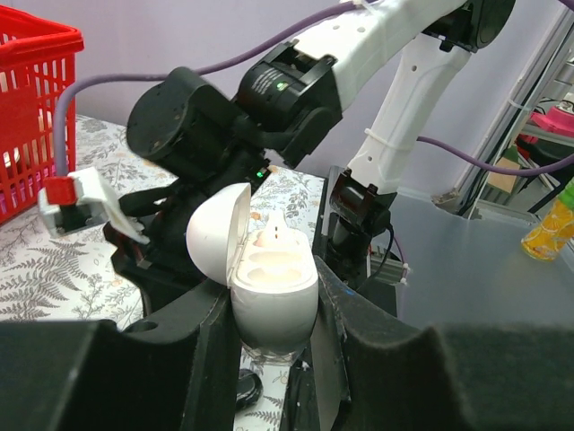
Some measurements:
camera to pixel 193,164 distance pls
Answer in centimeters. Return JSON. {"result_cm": 24.7}
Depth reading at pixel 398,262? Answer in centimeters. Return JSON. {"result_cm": 58.4}
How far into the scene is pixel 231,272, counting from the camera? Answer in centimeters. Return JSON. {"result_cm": 10.0}
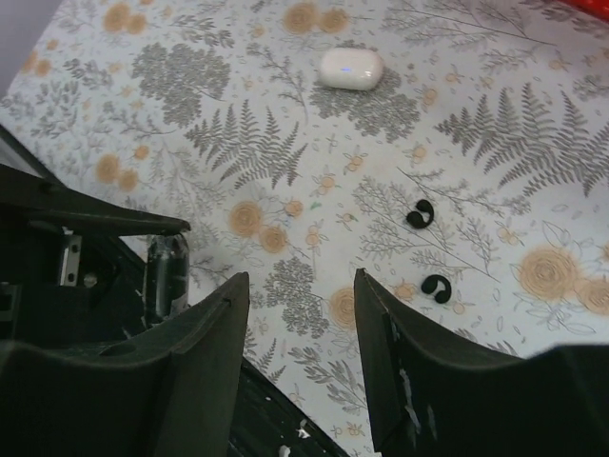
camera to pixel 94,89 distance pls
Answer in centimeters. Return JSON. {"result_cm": 51.0}
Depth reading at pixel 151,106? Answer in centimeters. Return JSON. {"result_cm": 47.4}
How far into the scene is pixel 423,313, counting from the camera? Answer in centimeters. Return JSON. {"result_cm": 33.9}
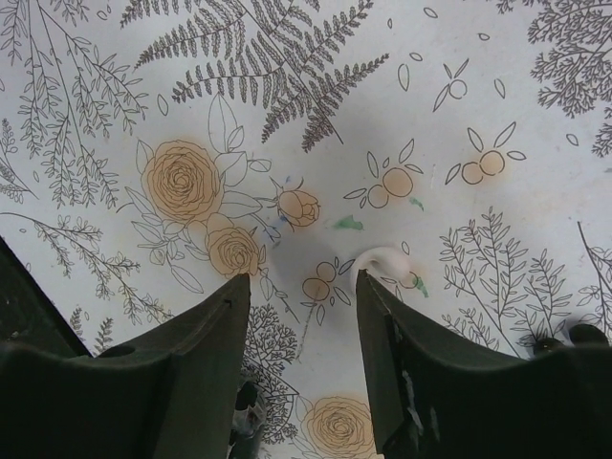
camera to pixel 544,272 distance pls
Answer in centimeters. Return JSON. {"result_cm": 15.2}
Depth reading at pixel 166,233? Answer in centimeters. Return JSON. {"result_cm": 18.5}
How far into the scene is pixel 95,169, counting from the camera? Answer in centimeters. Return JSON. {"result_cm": 18.5}
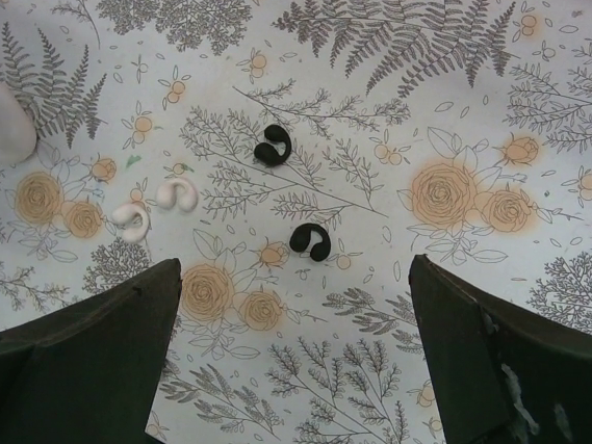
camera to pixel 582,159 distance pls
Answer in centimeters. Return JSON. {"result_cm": 25.0}
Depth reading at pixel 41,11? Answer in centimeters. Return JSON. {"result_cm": 30.8}
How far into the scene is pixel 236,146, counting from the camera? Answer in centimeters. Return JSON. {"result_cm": 28.3}
